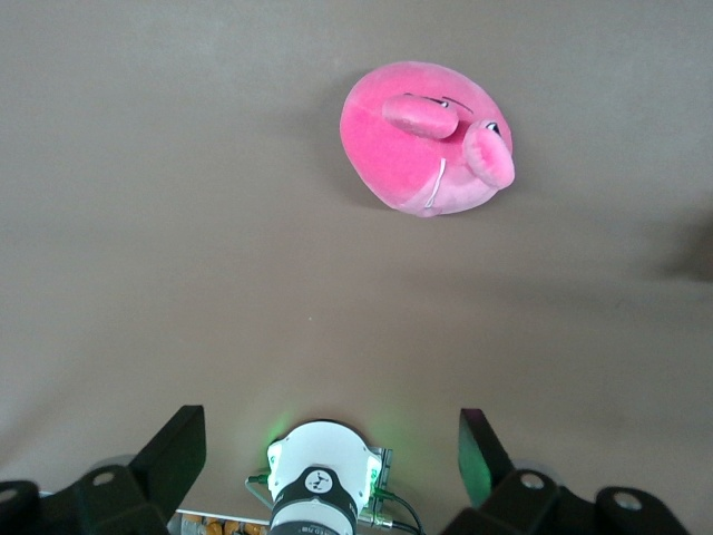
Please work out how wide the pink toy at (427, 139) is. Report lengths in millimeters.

149mm

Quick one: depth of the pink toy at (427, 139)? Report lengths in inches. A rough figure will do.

15in

